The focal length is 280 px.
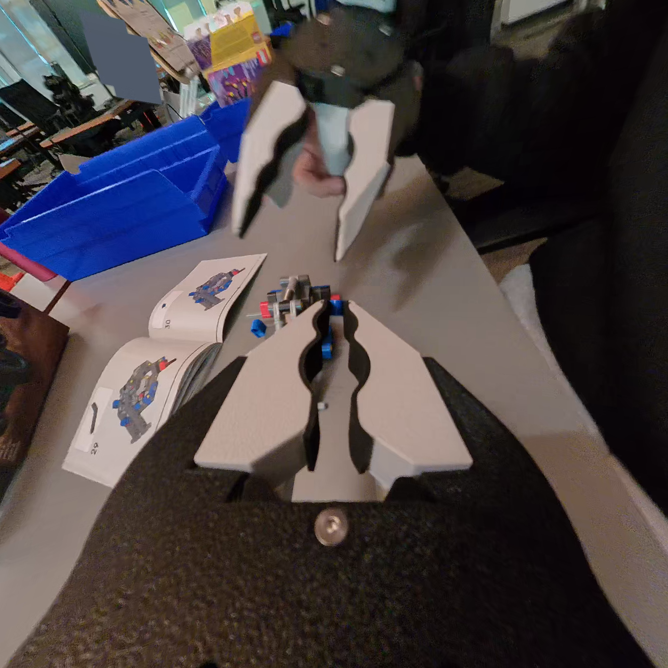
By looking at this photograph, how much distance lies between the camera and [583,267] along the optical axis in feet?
0.71

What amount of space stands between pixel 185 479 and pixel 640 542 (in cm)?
19.0

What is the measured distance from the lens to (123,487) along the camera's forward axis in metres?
0.06

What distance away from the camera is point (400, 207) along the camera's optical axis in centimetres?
32.2

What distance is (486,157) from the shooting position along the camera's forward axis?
0.27 meters

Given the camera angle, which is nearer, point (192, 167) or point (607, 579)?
point (607, 579)

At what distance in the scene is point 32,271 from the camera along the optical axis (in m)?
0.49

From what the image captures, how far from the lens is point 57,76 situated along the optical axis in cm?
223.2

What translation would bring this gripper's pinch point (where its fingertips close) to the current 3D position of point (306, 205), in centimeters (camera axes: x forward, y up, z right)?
(23.7, 16.5, -3.8)

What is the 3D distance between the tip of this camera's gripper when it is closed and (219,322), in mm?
171

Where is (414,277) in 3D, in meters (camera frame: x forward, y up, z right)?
(0.254, 0.051, 0.073)

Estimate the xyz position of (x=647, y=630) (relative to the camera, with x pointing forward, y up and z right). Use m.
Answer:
(0.111, -0.117, 0.124)

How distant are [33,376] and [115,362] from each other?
0.12 metres

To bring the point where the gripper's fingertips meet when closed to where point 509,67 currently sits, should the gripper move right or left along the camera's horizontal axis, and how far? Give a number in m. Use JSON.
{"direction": "right", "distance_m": 0.145}

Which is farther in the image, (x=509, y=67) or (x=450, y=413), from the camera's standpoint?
(x=509, y=67)

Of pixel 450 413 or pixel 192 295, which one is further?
pixel 192 295

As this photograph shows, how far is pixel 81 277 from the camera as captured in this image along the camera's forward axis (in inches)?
18.30

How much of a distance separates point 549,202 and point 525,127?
83mm

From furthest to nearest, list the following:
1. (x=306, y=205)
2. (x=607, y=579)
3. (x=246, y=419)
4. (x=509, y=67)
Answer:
(x=306, y=205) > (x=509, y=67) > (x=607, y=579) > (x=246, y=419)

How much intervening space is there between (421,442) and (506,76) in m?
0.32

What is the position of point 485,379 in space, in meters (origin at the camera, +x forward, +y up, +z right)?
(0.184, -0.030, 0.099)

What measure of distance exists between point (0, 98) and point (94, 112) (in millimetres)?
842

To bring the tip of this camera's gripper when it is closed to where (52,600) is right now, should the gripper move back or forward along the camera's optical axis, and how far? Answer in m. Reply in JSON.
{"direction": "forward", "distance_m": 0.031}

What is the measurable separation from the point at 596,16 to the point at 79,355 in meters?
0.60

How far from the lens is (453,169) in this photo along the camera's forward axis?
0.28 metres

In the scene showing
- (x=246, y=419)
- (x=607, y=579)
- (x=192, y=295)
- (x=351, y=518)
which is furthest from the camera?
(x=192, y=295)

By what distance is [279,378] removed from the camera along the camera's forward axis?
0.289 ft
